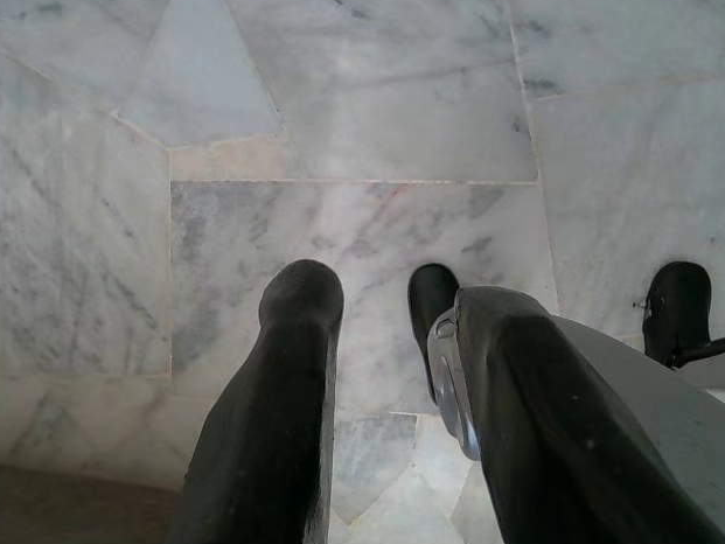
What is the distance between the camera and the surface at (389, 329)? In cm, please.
63.3 cm

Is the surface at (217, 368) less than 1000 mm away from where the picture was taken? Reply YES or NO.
YES

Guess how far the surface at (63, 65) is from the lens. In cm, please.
65.3 cm

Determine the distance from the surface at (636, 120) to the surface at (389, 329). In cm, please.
40.6 cm

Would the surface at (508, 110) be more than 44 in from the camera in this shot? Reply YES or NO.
NO

